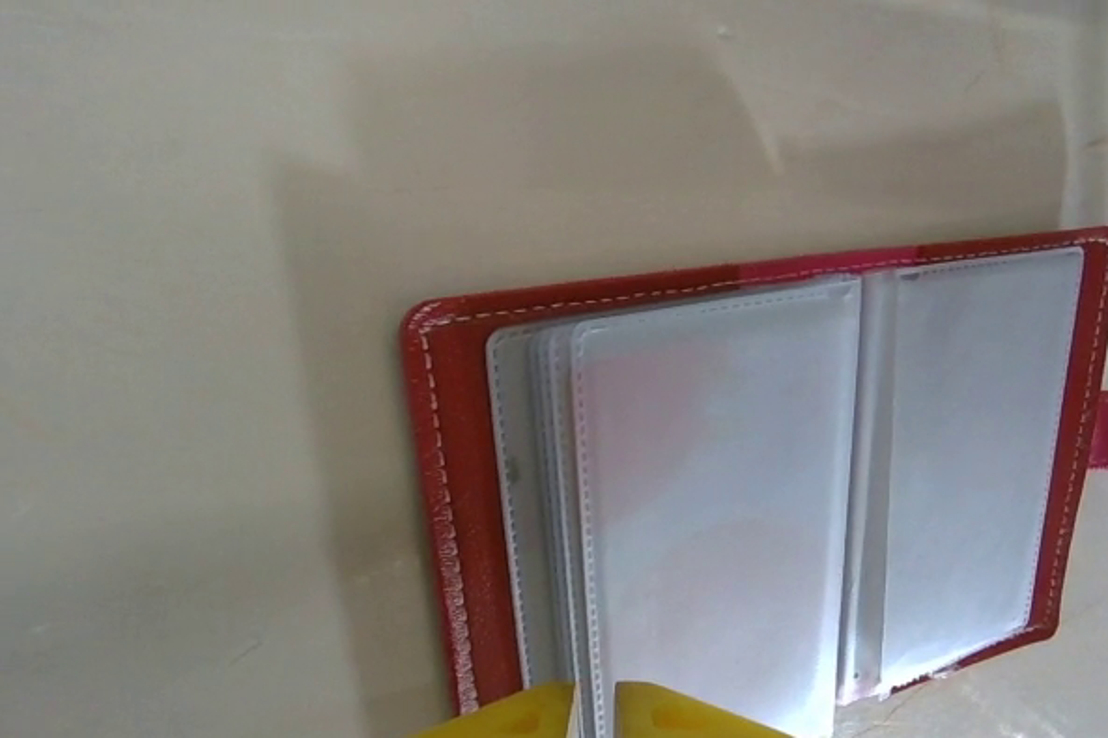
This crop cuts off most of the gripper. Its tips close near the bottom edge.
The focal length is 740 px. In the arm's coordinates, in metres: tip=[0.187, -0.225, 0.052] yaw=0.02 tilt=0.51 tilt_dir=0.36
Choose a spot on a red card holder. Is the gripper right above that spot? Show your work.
Red card holder: at (449, 540)
Going straight down, the gripper lands at: (511, 617)
Error right in the image ≈ -0.009 m
Error up in the image ≈ 0.014 m
Image right, in the arm's axes = (cos(yaw), sin(yaw)) = (cos(0.02), sin(0.02)) = (1.000, 0.020)
Image up, in the arm's axes = (-sin(yaw), cos(yaw)) = (-0.020, 1.000)
Move = error right · image right + error up · image up = -0.009 · (1.000, 0.020) + 0.014 · (-0.020, 1.000) = (-0.009, 0.014) m
Goal = tip + move = (0.187, -0.225) + (-0.009, 0.014) = (0.178, -0.211) m
Distance to move = √((-0.009)² + 0.014²) = 0.017 m
Lined up (within 0.02 m)? 0.017 < 0.02, so yes
